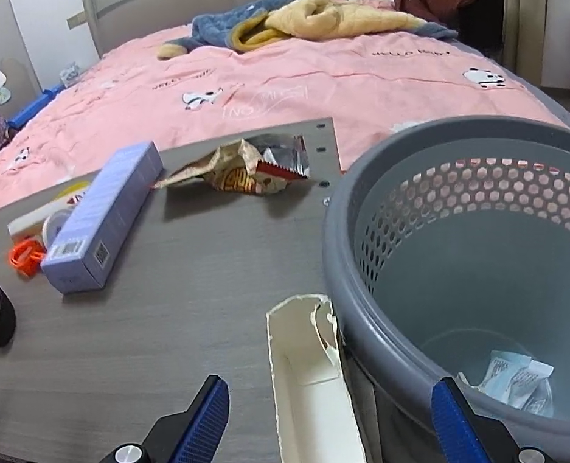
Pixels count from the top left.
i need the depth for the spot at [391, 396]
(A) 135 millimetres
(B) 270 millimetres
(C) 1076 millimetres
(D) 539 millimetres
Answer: A
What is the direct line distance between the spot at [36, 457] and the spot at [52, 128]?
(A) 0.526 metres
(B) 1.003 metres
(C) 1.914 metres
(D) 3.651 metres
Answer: B
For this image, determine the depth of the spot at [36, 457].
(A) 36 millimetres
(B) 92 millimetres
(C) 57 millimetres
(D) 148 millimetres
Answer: D
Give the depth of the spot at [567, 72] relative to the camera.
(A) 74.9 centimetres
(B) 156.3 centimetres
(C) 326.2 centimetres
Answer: B
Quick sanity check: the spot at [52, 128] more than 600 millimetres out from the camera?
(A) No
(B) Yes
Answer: B
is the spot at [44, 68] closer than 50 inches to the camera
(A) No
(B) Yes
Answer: A
